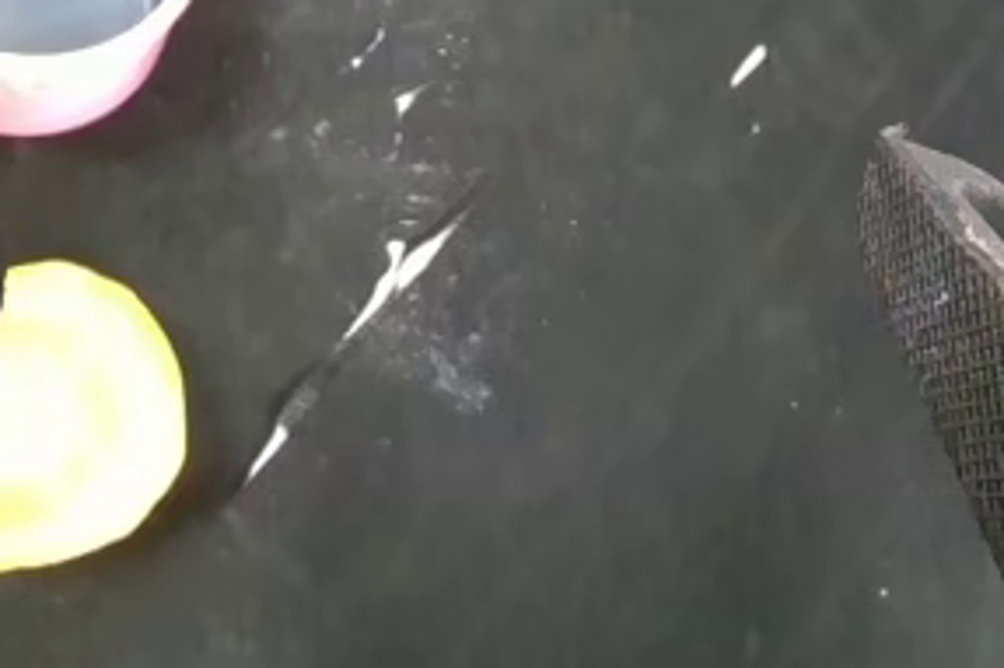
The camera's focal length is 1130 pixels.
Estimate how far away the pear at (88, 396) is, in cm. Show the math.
Physical size ≈ 6.2 cm
Endpoints: (50, 564), (116, 281)
Size in pixels = √((116 − 50)² + (564 − 281)²) = 291 px
Depth = focal length × physical size / size in pixels = 1130 × 6.2 / 291 = 24.1 cm
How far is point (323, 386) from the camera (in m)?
0.311
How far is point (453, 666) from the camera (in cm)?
29.9
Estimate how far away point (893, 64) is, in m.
0.410
